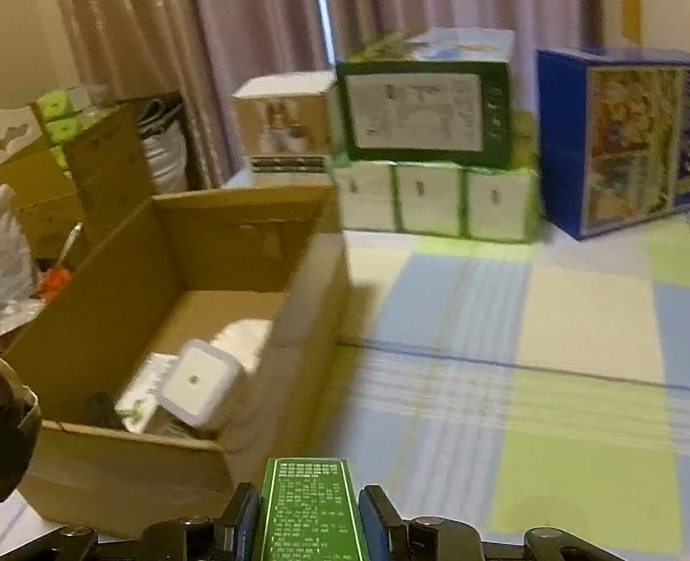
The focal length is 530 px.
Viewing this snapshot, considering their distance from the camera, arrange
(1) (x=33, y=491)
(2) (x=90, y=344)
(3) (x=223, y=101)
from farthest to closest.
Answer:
1. (3) (x=223, y=101)
2. (2) (x=90, y=344)
3. (1) (x=33, y=491)

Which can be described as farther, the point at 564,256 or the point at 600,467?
the point at 564,256

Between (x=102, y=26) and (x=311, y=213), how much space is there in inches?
70.57

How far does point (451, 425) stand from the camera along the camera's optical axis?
1.388 feet

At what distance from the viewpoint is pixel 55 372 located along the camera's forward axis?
1.339ft

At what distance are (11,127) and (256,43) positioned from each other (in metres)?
0.841

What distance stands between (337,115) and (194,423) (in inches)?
17.96

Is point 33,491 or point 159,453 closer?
point 159,453

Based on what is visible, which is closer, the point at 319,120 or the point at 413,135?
the point at 413,135

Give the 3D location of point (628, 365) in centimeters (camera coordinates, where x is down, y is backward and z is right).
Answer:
(7.0, -45.5, 27.0)

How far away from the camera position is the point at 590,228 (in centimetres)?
63.3

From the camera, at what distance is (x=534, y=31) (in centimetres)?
143.3

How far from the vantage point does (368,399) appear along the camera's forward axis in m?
0.459

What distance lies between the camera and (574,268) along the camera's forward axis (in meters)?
0.594

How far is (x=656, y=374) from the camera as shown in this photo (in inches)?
17.27

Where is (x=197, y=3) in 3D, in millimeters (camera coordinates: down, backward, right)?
(-958, -1603, -471)

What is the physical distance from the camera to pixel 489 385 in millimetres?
457

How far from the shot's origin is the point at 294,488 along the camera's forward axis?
121 mm

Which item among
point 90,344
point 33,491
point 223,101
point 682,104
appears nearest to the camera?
point 33,491

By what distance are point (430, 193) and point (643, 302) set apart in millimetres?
283

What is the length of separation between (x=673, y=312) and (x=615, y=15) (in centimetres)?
100.9

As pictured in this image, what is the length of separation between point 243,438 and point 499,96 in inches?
18.34

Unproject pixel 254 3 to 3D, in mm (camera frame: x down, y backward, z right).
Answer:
(-929, -1592, -275)
